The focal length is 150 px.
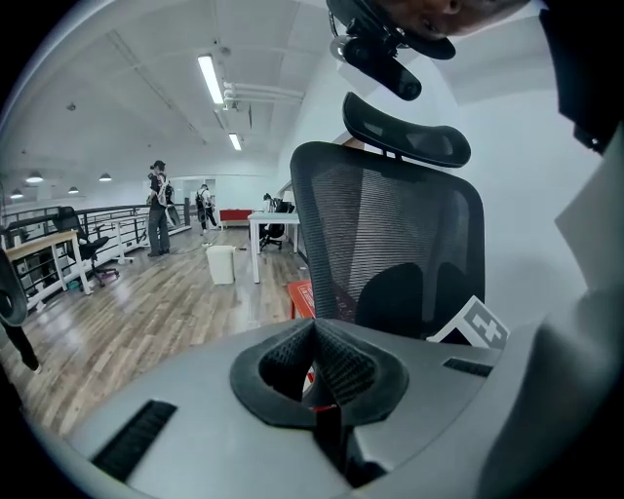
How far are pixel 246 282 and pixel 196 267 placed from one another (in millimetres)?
1068

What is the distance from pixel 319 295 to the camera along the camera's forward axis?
210 mm

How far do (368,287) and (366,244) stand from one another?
70 mm

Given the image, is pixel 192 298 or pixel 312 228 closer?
pixel 312 228

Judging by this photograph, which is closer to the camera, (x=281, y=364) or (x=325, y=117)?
(x=281, y=364)

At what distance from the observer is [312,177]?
238 millimetres

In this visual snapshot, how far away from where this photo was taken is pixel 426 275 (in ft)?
0.782

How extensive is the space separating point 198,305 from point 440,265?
5.804 ft

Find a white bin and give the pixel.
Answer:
(222,263)

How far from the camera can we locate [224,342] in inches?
2.57

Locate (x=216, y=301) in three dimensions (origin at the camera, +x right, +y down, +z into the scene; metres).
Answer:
(-0.984, 0.569, 1.300)

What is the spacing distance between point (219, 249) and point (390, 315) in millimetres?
1815

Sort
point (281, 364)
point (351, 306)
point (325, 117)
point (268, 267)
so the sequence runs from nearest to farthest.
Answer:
point (281, 364) < point (351, 306) < point (325, 117) < point (268, 267)

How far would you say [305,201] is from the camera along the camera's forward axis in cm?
23.0

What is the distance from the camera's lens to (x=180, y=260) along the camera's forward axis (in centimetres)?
215.4

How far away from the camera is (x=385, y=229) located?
24.4 centimetres

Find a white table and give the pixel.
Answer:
[276, 216]

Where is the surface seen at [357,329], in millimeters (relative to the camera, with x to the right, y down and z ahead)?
(28, 52, 82)

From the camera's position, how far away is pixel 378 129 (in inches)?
9.50
